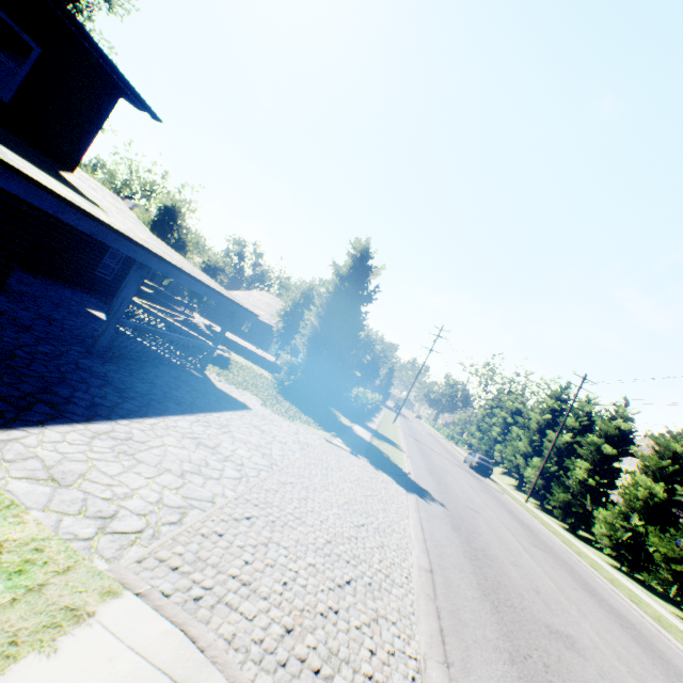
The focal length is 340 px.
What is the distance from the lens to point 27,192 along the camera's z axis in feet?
17.4

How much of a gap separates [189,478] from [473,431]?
195ft

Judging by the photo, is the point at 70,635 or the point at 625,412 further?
the point at 625,412

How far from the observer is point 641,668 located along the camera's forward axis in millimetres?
7270

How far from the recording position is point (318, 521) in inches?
237

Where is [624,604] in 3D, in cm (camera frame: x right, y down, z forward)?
(1009, 937, 1216)

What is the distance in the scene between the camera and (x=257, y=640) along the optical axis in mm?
3115

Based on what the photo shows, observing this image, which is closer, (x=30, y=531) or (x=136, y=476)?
(x=30, y=531)

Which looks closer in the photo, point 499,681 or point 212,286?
point 499,681

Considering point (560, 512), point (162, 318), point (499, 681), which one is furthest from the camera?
point (560, 512)

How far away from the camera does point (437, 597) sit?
5652 millimetres

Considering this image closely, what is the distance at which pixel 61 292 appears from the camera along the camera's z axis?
546 inches

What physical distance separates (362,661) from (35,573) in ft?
10.3

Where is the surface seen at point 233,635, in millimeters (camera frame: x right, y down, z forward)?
(-965, 2618, 3041)

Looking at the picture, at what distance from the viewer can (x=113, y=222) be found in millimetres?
7227

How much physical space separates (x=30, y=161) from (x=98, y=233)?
1700 millimetres

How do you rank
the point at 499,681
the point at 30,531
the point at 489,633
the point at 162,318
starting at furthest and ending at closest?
the point at 162,318
the point at 489,633
the point at 499,681
the point at 30,531

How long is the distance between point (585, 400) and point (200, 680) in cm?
3730

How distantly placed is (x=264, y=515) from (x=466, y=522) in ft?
29.9

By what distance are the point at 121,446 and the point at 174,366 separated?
7.00 m

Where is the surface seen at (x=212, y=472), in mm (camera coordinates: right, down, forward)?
(-2218, 2255, 5891)

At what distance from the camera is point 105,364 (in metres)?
8.34

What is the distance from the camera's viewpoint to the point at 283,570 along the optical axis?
13.9 feet
